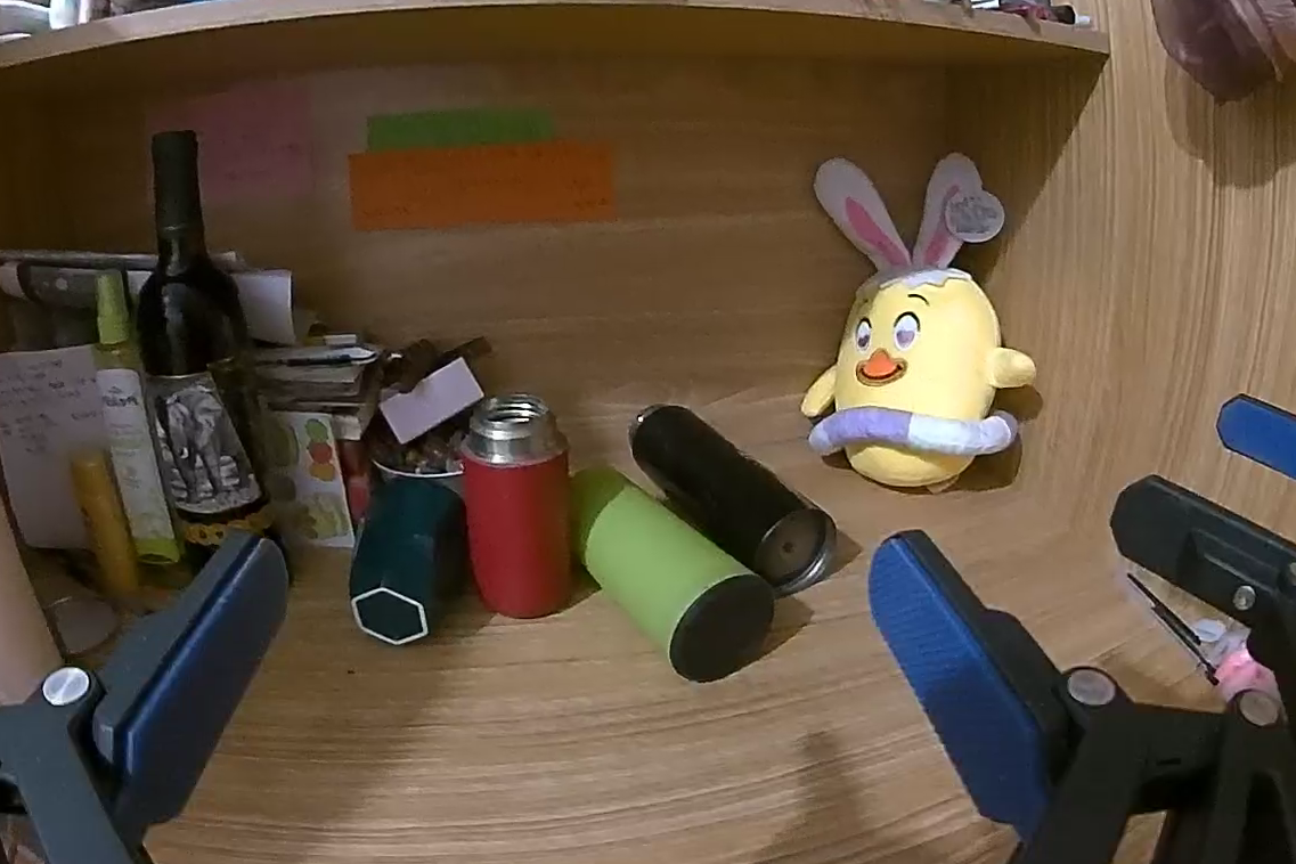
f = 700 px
With fingers that open to 0.1 m, is the red cup at (514, 514) narrow enough for the gripper to close around it?
[A] No
[B] Yes
-> B
Should the wine bottle at (195, 355) go down or up in the frame in order to reach the red cup at (514, 514)?
[A] down
[B] up
-> A
select one, left or right: which side of the red cup at (514, 514) is the black cup at (731, 503) on in the picture?
[A] left
[B] right
-> B
Given that the yellow chick plush at (917, 389) won't move, must the wine bottle at (195, 355) go left or right to reach it?
[A] left
[B] right
-> B
